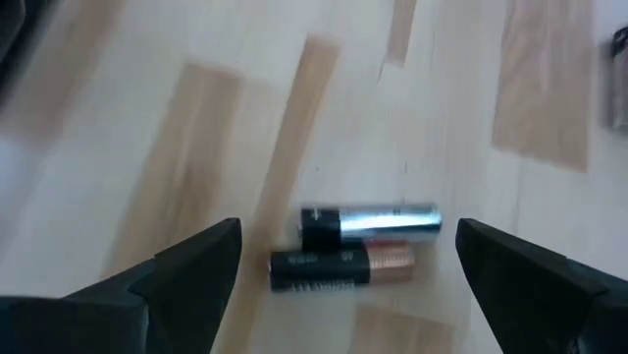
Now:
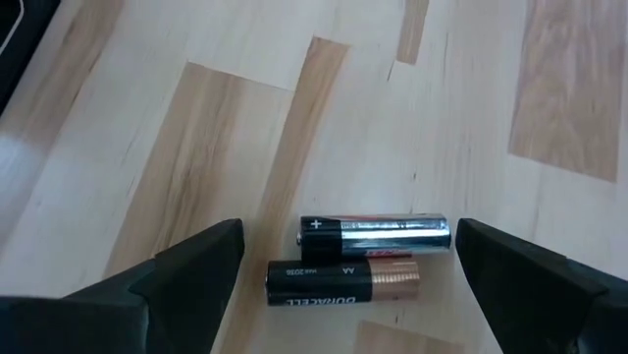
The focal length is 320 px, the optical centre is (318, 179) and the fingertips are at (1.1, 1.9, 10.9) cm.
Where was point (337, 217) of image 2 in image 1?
[335, 208]
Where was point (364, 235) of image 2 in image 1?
[361, 225]
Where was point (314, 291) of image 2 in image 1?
[315, 277]
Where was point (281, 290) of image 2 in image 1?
[283, 277]
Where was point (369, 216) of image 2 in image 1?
[365, 206]
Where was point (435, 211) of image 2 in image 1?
[426, 201]
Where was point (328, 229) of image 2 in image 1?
[327, 221]
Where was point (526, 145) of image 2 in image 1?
[507, 140]
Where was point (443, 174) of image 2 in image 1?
[432, 167]
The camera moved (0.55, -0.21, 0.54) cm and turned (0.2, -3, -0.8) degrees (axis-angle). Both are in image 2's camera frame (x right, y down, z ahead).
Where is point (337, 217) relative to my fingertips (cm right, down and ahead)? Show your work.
Same point in image 1: (335, 208)
Lens distortion: small
Without the rotation = (335, 208) rotated by (-0.2, 3, 0.8) degrees = (351, 210)
Parallax in x = 351 − 337 = 14 px
Pixels from centre = 351 − 318 = 33 px
Depth = (focal length × move right − pixels from centre × move ahead) ÷ parallax = (320 × 0.55 − 33 × 0.54) ÷ 14 = (176 − 17.82) ÷ 14 = 158.18 ÷ 14 = 11.3 cm
Right of the camera = (x − centre x) × depth ÷ focal length = (337 − 318) × 11.3 ÷ 320 = 0.7 cm
Down from the camera = (y − centre y) × depth ÷ focal length = (217 − 179) × 11.3 ÷ 320 = 1.3 cm
From the fingertips = (right, down, depth) − fingertips = (0.7, 1.3, 11.3) − (1.1, 1.9, 10.9) = (-0.4, -0.6, 0.4) cm
Would the fingertips close on that exact spot? maybe
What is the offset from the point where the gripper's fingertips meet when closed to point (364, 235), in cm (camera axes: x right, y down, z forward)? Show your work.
Same point in image 1: (361, 225)
Lens distortion: small
Without the rotation = (361, 225) rotated by (-0.2, 3, 0.8) degrees = (378, 227)
Parallax in x = 378 − 364 = 14 px
Pixels from centre = 378 − 318 = 60 px
Depth = (focal length × move right − pixels from centre × move ahead) ÷ parallax = (320 × 0.55 − 60 × 0.54) ÷ 14 = (176 − 32.4) ÷ 14 = 143.6 ÷ 14 = 10.3 cm
Right of the camera = (x − centre x) × depth ÷ focal length = (364 − 318) × 10.3 ÷ 320 = 1.5 cm
Down from the camera = (y − centre y) × depth ÷ focal length = (235 − 179) × 10.3 ÷ 320 = 1.8 cm
From the fingertips = (right, down, depth) − fingertips = (1.5, 1.8, 10.3) − (1.1, 1.9, 10.9) = (0.4, -0.1, -0.6) cm
Would the fingertips close on that exact spot? yes
